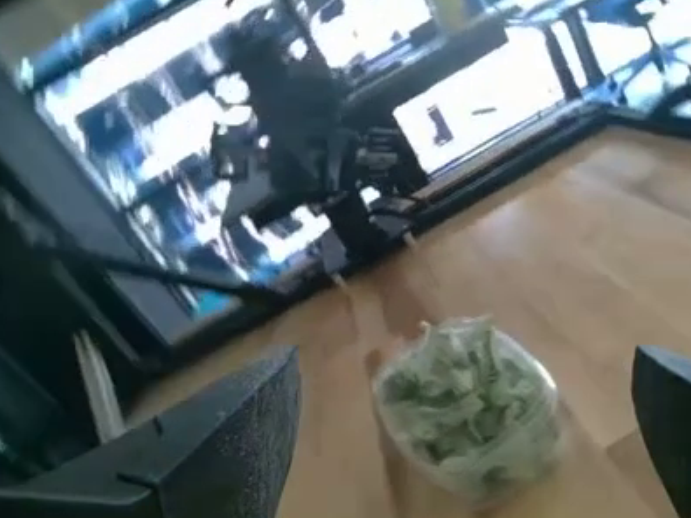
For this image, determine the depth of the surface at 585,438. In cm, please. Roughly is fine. 32 cm.
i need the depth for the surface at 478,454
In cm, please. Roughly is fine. 30 cm.
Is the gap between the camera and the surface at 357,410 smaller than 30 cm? No.
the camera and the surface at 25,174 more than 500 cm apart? No.
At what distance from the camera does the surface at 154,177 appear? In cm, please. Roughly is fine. 360 cm.
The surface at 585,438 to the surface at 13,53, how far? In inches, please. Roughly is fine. 150 in.
